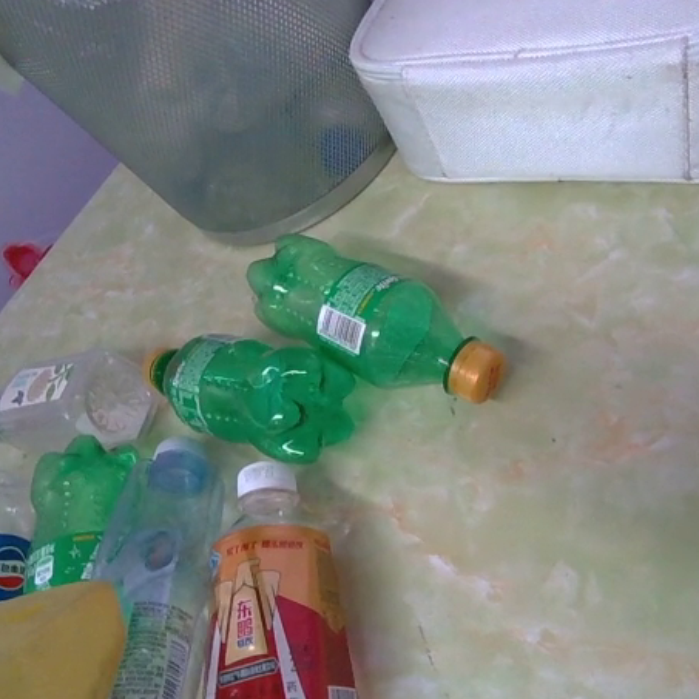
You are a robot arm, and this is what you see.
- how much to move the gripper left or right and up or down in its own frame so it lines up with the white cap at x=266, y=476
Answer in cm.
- Aligning the claw with the white cap at x=266, y=476 in the tool frame takes 7.4 cm to the left and 10.5 cm down.
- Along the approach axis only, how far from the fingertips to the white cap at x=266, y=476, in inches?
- 7.3 in more.
